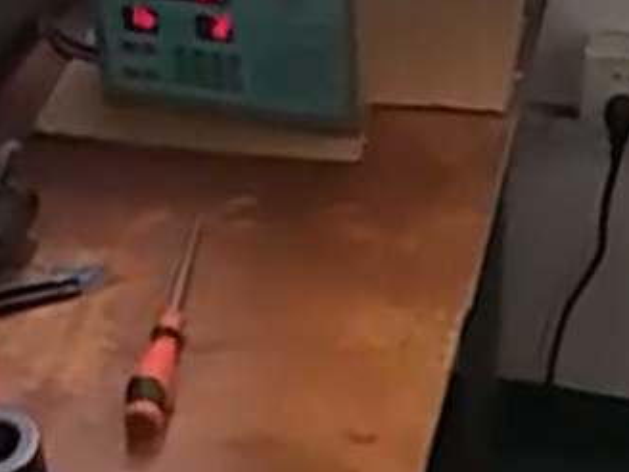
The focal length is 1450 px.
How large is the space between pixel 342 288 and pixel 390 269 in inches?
1.53

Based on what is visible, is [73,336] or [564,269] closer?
[73,336]

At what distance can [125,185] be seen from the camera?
112.9cm

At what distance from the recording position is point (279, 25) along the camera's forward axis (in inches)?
43.32

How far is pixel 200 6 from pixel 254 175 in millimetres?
137

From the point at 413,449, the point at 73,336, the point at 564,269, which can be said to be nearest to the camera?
the point at 413,449

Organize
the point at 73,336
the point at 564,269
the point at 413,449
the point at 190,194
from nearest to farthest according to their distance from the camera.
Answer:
the point at 413,449, the point at 73,336, the point at 190,194, the point at 564,269

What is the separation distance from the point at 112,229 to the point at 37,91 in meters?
0.233

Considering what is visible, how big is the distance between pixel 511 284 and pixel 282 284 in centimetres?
58.8

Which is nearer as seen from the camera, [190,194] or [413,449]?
[413,449]

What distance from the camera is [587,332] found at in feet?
5.583

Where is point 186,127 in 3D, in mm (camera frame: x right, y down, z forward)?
(-103, -88, 1172)

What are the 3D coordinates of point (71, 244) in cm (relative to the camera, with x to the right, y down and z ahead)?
(-18.0, 0.6, 108.3)

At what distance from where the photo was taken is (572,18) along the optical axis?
135.5 cm

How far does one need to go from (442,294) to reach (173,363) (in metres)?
0.192

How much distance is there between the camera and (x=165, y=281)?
1.053 m

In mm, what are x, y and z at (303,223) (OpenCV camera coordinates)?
(-8, -9, 1087)

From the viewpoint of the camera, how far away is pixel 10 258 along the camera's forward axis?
3.458ft

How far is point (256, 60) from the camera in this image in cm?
112.1

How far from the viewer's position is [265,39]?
3.642 ft

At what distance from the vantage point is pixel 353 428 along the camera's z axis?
0.922 metres

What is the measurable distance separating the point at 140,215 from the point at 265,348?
0.566ft

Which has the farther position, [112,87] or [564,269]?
[564,269]
